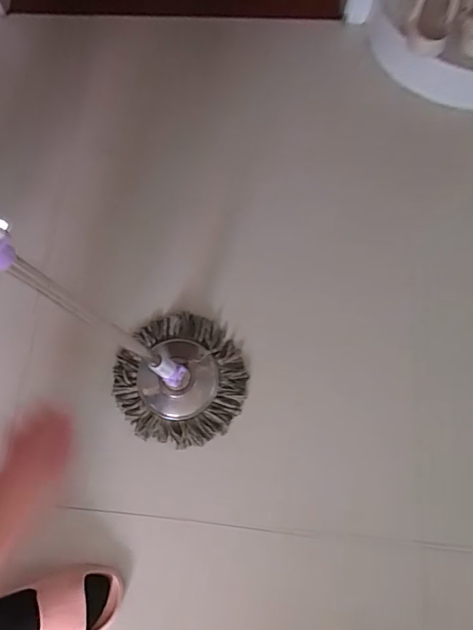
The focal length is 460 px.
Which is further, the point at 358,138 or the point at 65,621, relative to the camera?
the point at 358,138

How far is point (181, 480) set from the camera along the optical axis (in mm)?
890

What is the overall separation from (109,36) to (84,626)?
1.436 m

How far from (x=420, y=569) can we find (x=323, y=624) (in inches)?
12.19

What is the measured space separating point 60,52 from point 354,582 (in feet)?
5.612

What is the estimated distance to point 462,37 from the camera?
1.100 metres

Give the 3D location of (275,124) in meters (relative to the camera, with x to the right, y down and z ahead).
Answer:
(0.113, -0.595, 1.502)

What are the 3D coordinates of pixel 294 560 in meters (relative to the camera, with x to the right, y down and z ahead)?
(0.161, 0.702, 1.309)

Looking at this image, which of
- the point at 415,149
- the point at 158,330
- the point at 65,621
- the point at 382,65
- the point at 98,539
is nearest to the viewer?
the point at 65,621

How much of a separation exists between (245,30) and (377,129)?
0.461 m

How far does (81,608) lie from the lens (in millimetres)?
785

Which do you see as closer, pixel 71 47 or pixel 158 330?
pixel 158 330

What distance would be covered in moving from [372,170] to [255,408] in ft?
3.169

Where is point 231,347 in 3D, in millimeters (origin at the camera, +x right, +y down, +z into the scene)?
(-15, 71, 965)

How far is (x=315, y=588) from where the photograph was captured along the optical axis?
127.4 centimetres

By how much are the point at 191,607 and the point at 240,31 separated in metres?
1.601

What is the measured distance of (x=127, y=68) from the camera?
4.492 feet

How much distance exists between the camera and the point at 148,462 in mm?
895

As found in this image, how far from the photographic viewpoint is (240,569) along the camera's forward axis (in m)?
1.285

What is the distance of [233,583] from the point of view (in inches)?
50.10

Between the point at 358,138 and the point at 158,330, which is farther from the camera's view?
the point at 358,138

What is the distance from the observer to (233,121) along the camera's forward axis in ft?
5.144

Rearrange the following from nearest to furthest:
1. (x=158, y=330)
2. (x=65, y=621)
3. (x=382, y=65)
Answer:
(x=65, y=621) → (x=158, y=330) → (x=382, y=65)
